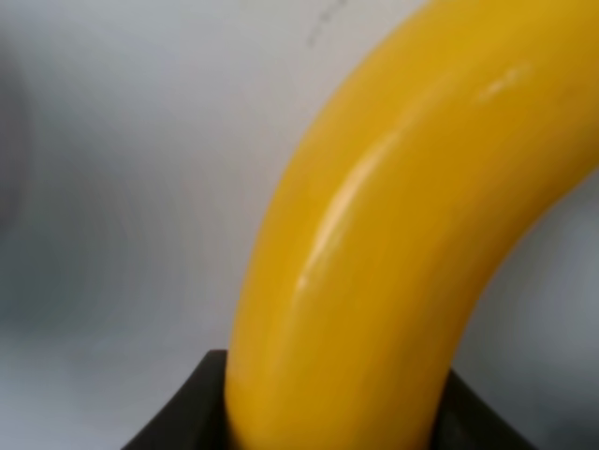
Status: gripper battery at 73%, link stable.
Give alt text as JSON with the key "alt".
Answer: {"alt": "Close-up of a shiny, curved yellow object between dark gripper fingers, over a blurry grey surface"}
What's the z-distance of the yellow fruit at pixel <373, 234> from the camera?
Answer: 2.8 inches
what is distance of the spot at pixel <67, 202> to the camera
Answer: 4.6 inches
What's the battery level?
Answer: It's at 73%.
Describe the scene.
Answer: A glossy, curved yellow object that looks like a banana, possibly a toy one, fills much of the close-up view. Dark gripper fingers show on either side of it at the bottom edge. The background is a blurry pale grey surface with darker areas at the left edge and lower right.
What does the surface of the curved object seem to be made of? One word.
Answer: Plastic
